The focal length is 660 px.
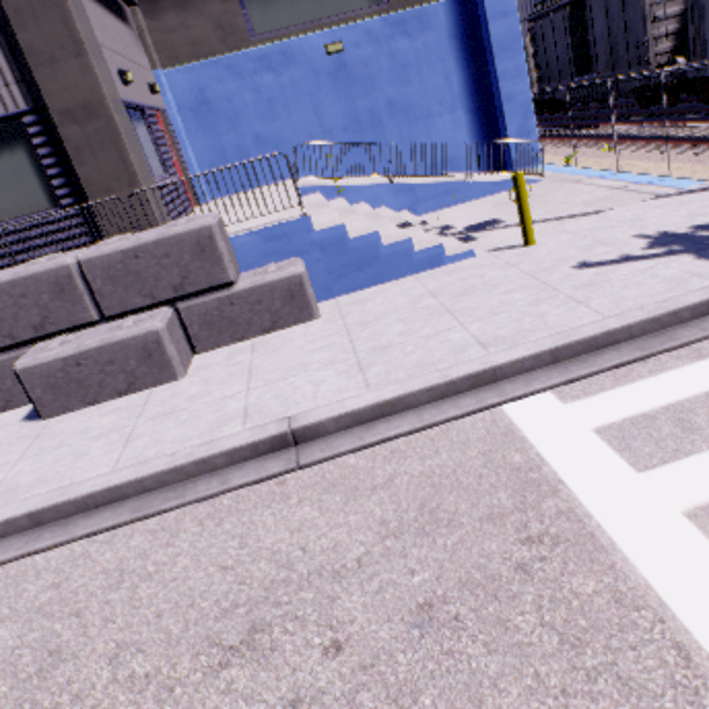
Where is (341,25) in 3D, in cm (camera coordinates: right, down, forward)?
(-24, -910, 1931)

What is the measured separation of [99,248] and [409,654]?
783cm

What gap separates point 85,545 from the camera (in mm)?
6286

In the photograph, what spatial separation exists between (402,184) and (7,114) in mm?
8861

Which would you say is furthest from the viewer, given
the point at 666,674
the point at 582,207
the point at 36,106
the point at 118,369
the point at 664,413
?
the point at 582,207

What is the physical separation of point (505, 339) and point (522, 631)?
416cm

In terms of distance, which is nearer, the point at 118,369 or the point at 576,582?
the point at 576,582

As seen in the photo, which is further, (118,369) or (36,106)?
(36,106)

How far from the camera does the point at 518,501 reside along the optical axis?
4.87m

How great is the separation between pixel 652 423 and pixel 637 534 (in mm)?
1492

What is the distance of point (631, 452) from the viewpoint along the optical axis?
5.03 m

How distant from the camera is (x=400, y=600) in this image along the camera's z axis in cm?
425

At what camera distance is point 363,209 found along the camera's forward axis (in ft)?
52.5

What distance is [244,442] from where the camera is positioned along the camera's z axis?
672 centimetres

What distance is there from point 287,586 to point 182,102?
17566 mm

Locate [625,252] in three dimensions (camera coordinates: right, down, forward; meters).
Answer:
(3.90, -1.44, 9.17)

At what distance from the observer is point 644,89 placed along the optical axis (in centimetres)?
2456

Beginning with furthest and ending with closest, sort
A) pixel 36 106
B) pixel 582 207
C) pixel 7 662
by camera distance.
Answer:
1. pixel 582 207
2. pixel 36 106
3. pixel 7 662

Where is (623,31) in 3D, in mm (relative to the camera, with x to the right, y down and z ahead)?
(10164, -11993, 24598)

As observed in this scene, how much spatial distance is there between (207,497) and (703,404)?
15.1ft

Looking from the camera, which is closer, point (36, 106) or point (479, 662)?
point (479, 662)

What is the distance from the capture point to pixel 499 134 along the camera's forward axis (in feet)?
67.5

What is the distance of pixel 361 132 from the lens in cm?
2018
